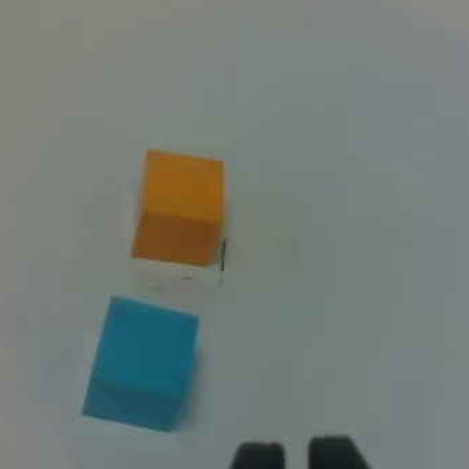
the orange cube width (real) ... 0.04 m
depth at the orange cube ... 0.41 m
